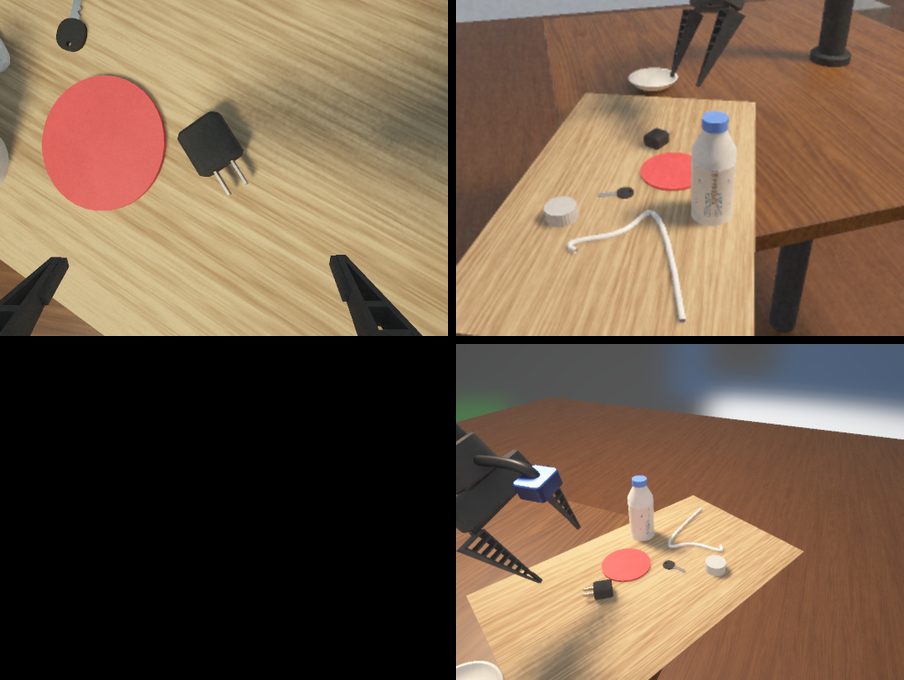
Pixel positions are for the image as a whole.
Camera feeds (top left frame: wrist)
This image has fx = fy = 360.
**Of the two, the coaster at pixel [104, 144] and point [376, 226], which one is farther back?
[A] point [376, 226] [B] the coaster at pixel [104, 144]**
[B] the coaster at pixel [104, 144]

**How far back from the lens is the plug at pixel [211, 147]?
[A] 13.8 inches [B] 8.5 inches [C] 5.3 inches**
[B] 8.5 inches

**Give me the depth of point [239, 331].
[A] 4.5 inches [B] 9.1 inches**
[B] 9.1 inches

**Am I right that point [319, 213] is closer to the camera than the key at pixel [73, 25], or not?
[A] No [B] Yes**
[B] Yes

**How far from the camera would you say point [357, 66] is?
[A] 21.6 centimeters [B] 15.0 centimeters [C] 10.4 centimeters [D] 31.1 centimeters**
[A] 21.6 centimeters

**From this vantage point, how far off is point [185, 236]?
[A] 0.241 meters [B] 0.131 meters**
[A] 0.241 meters

